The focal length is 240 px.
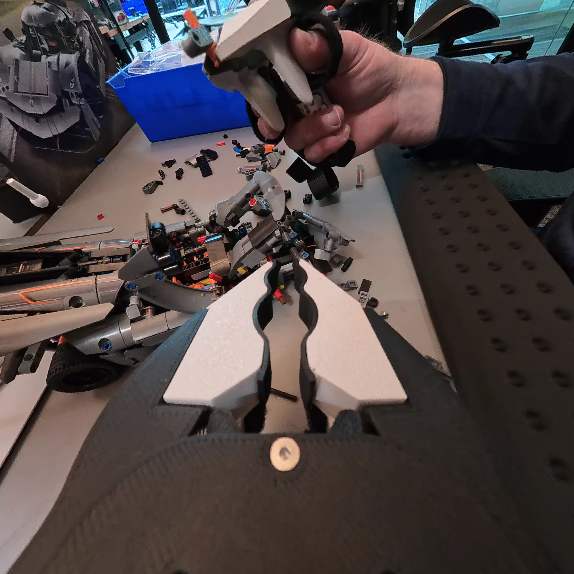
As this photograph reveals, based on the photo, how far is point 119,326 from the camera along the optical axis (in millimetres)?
172

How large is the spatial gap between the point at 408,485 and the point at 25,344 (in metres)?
0.21

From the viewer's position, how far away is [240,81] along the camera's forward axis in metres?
0.17

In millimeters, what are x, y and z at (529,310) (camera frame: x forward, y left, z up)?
(166, -167, -16)

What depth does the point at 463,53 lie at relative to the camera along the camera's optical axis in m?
0.37

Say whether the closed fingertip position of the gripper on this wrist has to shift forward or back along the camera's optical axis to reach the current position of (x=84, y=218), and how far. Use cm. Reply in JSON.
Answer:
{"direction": "forward", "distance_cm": 20.8}

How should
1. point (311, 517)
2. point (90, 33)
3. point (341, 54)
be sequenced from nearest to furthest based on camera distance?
point (311, 517) → point (341, 54) → point (90, 33)

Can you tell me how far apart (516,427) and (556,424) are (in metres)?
0.02

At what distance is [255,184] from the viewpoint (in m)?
0.20

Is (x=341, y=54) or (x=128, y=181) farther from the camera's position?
(x=128, y=181)

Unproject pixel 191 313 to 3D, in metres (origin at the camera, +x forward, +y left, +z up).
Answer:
(0.168, 0.067, -0.019)

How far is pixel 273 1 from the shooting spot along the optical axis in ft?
0.46

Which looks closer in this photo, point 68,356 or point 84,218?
point 68,356

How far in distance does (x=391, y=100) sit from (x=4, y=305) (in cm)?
34.3

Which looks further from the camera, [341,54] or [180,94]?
[180,94]

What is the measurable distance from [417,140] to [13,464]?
0.45 metres

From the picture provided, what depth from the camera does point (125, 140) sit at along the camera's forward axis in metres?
0.52

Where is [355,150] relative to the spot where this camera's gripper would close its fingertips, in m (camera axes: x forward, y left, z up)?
(0.091, -0.068, 0.122)

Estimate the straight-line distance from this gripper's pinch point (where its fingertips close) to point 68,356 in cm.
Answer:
17.3

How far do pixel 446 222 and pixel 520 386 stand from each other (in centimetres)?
14.5

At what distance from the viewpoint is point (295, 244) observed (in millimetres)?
242

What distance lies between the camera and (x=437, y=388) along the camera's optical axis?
6.6cm

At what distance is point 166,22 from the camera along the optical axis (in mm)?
3784

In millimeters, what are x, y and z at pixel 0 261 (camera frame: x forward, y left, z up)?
(166, 198, 18)

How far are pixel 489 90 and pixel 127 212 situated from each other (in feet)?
1.48

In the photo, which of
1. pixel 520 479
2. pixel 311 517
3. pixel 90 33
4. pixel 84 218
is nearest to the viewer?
pixel 311 517

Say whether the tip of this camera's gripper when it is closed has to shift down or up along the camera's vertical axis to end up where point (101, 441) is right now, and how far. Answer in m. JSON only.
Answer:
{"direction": "down", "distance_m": 0.051}
